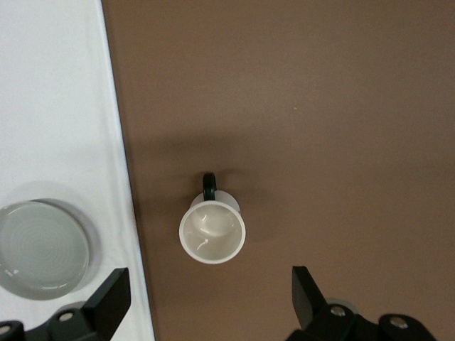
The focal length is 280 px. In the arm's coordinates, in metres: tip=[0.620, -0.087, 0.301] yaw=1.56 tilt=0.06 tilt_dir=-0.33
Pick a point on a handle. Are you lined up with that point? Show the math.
Handle: pixel (209, 181)
Spot straight below the gripper: (224, 175)
Gap right in the picture ≈ -0.022 m
Gap up in the picture ≈ -0.002 m
Picture right, in the arm's axes = (cos(yaw), sin(yaw)) = (cos(1.56), sin(1.56)) = (0.011, 1.000)
Picture up, in the arm's axes = (-sin(yaw), cos(yaw)) = (-1.000, 0.011)
Move = gap right × picture right + gap up × picture up = -0.022 × (0.011, 1.000) + (-0.002) × (-1.000, 0.011) = (0.002, -0.022) m
New position = tip + move = (0.620, -0.087) + (0.002, -0.022) = (0.622, -0.109) m
Length of the move = √(0.002² + (-0.022)²) = 0.022 m
Lined up (within 0.02 m)? 0.022 ≥ 0.02, so no
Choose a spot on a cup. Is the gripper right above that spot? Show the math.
Cup: pixel (212, 225)
Spot straight below the gripper: (224, 175)
Gap right in the picture ≈ -0.022 m
Gap up in the picture ≈ -0.088 m
Picture right, in the arm's axes = (cos(yaw), sin(yaw)) = (cos(1.56), sin(1.56)) = (0.011, 1.000)
Picture up, in the arm's axes = (-sin(yaw), cos(yaw)) = (-1.000, 0.011)
Move = gap right × picture right + gap up × picture up = -0.022 × (0.011, 1.000) + (-0.088) × (-1.000, 0.011) = (0.088, -0.023) m
New position = tip + move = (0.620, -0.087) + (0.088, -0.023) = (0.708, -0.110) m
Length of the move = √(0.088² + (-0.023)²) = 0.091 m
Lined up (within 0.02 m)? 0.091 ≥ 0.02, so no
